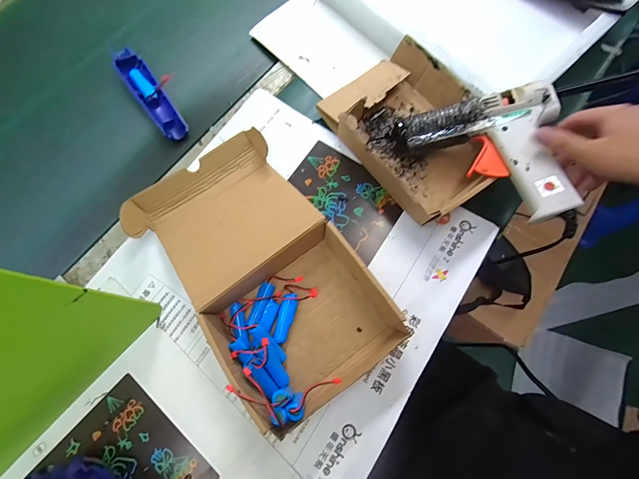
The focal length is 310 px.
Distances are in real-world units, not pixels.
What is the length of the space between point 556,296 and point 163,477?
1.169m

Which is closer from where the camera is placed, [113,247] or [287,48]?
[113,247]

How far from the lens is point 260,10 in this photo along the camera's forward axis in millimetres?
484

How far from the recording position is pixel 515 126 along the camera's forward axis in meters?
0.336

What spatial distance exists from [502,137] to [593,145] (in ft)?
0.259

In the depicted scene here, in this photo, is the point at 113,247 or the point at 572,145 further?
the point at 113,247

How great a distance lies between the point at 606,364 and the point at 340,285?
108.9cm

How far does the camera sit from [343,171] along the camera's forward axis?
1.331ft

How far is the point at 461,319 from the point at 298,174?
1.878ft

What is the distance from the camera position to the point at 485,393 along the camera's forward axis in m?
0.448

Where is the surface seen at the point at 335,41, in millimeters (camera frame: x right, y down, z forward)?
(23, -288, 452)

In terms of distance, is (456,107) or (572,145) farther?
(456,107)

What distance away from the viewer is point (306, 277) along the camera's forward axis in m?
0.365

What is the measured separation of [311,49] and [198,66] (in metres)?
0.167

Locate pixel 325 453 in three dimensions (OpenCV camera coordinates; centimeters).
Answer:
(0.6, 21.7, 31.5)

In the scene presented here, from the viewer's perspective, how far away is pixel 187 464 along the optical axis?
0.313 metres

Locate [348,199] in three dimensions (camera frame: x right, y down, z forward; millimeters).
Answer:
(37, -51, 394)

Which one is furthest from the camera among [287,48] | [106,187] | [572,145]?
[287,48]

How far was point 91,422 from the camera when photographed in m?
0.325

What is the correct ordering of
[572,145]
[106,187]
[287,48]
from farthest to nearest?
[287,48] > [106,187] > [572,145]

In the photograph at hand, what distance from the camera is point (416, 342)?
0.344 m

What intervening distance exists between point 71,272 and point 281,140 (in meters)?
0.302

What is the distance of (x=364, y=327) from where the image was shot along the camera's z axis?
0.348 meters
